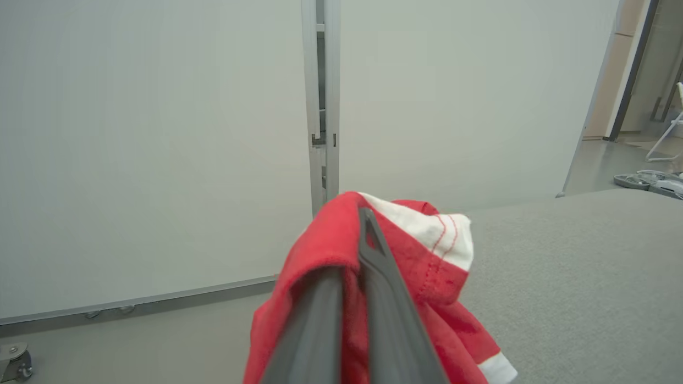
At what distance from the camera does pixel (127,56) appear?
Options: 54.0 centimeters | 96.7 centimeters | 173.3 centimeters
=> 54.0 centimeters
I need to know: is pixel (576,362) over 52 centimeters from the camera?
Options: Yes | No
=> No
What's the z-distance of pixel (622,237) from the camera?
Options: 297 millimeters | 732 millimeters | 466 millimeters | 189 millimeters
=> 466 millimeters
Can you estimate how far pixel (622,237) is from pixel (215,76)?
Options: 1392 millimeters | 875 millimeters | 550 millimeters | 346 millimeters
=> 875 millimeters
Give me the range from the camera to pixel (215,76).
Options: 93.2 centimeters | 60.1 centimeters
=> 60.1 centimeters
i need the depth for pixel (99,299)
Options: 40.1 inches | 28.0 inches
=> 28.0 inches
